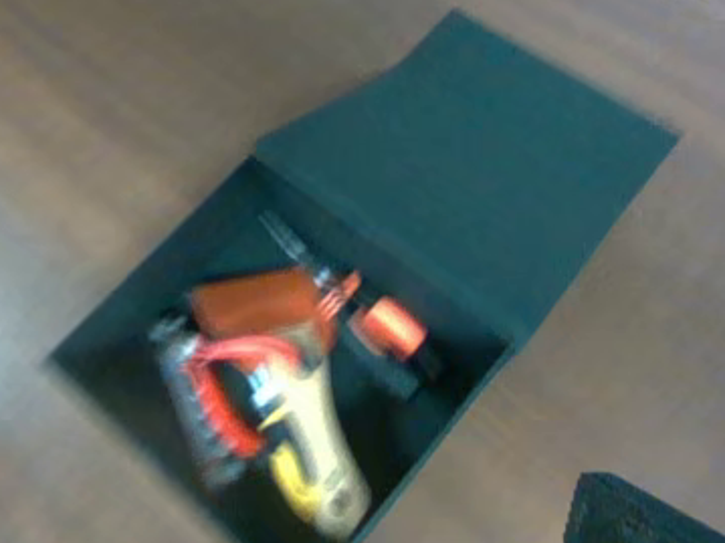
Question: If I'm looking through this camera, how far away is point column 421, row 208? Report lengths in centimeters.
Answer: 40.7 cm

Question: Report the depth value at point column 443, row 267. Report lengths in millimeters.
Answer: 379 mm

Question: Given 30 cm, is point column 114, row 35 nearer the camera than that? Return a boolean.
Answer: false

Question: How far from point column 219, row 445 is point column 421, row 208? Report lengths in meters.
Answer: 0.191 m

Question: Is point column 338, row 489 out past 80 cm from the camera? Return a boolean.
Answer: false

